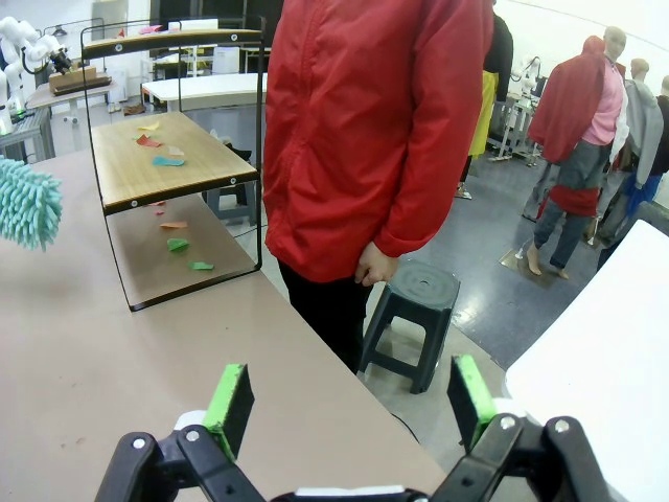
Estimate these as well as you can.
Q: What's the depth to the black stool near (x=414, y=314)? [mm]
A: 1264
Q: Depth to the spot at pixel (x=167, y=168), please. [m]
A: 0.466
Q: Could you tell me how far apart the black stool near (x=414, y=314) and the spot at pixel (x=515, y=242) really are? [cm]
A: 165.4
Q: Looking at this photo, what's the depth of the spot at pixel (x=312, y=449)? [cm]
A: 34.4
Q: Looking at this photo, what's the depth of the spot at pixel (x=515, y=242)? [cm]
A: 251.1
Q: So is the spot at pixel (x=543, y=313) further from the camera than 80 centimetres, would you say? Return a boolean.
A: True
